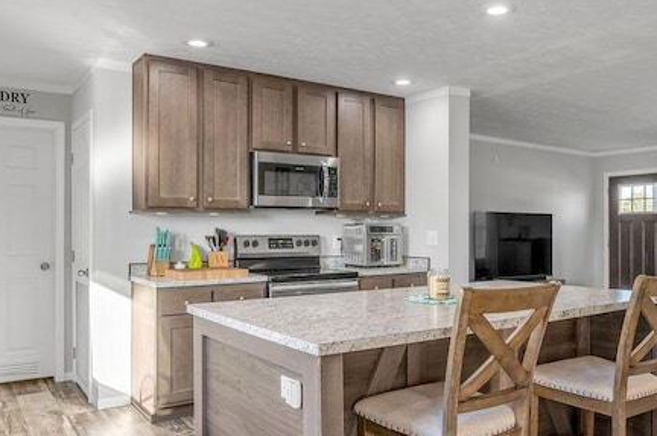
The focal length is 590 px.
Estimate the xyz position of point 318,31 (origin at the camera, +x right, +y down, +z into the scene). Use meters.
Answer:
(-0.05, -1.11, 3.63)

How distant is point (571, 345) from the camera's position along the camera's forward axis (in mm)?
2782

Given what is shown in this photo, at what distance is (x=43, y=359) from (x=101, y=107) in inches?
85.8

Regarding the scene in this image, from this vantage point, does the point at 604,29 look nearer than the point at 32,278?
Yes

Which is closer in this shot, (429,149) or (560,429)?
(560,429)

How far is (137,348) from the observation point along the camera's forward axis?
413cm

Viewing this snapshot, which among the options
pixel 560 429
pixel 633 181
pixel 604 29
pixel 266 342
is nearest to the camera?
pixel 266 342

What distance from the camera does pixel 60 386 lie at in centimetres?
473

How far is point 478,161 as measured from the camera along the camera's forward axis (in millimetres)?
7268

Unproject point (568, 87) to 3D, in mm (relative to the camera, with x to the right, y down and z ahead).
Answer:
(2008, -1093, 4920)

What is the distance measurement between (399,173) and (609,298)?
2879 mm

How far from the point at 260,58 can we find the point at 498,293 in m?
3.03

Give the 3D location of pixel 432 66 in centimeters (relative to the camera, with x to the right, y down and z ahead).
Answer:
(76, -109, 431)

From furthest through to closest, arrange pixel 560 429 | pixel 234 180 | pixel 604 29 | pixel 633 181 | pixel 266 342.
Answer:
1. pixel 633 181
2. pixel 234 180
3. pixel 604 29
4. pixel 560 429
5. pixel 266 342

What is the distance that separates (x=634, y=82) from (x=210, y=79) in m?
3.34

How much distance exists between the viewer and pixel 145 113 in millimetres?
4213

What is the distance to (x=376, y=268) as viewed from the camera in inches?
194

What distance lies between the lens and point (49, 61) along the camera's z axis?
4.29 m

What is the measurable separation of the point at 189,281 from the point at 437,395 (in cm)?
231

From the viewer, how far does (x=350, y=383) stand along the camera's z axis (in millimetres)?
2068

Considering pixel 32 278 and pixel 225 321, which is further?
pixel 32 278

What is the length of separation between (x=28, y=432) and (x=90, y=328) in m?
0.83

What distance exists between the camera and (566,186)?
8.27 m
